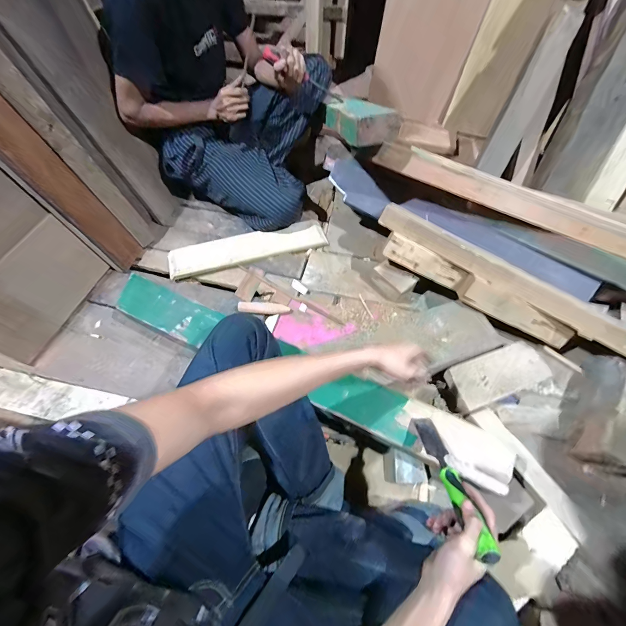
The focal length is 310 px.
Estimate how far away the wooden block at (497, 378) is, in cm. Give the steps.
Edges: (454, 394), (543, 358)
True size ≈ 23.7 cm
Apparent size = sqrt((543 - 454)^2 + (394 - 358)^2) = 96 px
Depth = focal length * true size / apparent size = 310 * 23.7 / 96 = 76.5 cm
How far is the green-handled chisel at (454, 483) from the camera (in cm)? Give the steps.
Edges: (420, 418), (493, 565)
True size ≈ 26.6 cm
Apparent size = sqrt((493 - 420)^2 + (565 - 418)^2) = 164 px
Depth = focal length * true size / apparent size = 310 * 26.6 / 164 = 50.3 cm
